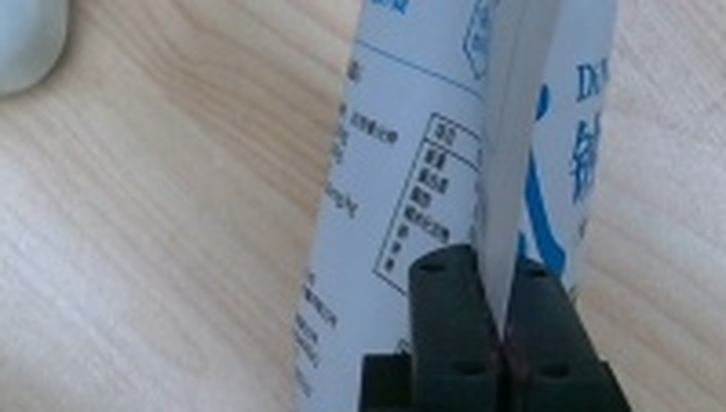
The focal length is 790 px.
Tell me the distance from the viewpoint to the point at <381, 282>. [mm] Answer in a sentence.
It's roughly 144 mm from the lens.
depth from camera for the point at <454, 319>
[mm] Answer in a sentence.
The point at <454, 319> sits about 91 mm away.
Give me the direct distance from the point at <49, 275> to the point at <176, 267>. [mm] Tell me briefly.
~32 mm
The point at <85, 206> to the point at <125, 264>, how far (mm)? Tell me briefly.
18 mm
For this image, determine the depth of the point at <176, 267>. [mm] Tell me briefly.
About 206 mm from the camera.
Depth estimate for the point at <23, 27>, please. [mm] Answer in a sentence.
That's 184 mm.
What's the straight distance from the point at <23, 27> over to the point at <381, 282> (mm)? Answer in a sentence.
My estimate is 103 mm.
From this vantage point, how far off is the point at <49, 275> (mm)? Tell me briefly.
Roughly 206 mm.
